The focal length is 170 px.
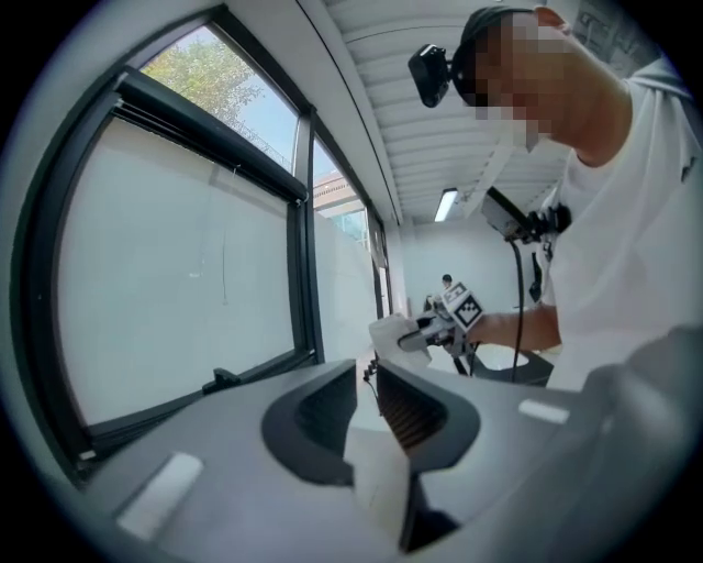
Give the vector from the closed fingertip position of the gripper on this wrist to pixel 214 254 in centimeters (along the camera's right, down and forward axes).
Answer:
(-40.8, -12.2, 28.1)

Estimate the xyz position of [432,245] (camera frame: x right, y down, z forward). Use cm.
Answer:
(146.4, -60.9, 289.4)

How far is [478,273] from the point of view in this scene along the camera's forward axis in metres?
2.542

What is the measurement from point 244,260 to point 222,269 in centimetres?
8.7

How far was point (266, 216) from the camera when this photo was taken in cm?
58.5

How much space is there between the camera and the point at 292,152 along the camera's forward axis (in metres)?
0.790

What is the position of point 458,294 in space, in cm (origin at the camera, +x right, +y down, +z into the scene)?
(22.0, 3.3, 31.4)

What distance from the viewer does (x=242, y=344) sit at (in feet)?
1.451

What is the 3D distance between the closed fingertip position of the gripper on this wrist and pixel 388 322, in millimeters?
245

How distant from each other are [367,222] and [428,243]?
4.878 ft

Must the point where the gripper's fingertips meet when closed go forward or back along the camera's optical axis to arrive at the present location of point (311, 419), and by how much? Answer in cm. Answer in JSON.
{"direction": "back", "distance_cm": 4.9}

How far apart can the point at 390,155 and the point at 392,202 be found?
2.592 ft

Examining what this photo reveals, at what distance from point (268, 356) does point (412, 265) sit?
2.802 metres

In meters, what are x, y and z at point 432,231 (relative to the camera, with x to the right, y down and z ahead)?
(1.495, -0.895, 2.926)

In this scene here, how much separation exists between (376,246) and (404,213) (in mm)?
1168

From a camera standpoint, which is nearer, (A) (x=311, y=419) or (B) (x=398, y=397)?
(A) (x=311, y=419)

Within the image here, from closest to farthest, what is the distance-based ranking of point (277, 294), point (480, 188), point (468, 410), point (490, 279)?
point (468, 410)
point (277, 294)
point (480, 188)
point (490, 279)

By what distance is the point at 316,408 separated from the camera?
65mm

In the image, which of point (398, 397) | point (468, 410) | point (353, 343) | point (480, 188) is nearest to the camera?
point (468, 410)

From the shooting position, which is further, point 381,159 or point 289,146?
point 381,159

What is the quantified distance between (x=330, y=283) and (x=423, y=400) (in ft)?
3.256

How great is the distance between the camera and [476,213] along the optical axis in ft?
8.787

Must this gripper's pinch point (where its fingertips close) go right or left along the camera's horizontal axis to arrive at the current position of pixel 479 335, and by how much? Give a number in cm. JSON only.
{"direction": "right", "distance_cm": 26.1}

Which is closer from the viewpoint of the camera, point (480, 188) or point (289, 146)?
point (289, 146)

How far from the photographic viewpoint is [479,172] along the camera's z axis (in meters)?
1.684

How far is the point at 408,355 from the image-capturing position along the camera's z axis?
12.73 inches

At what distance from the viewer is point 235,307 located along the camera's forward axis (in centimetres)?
44.2
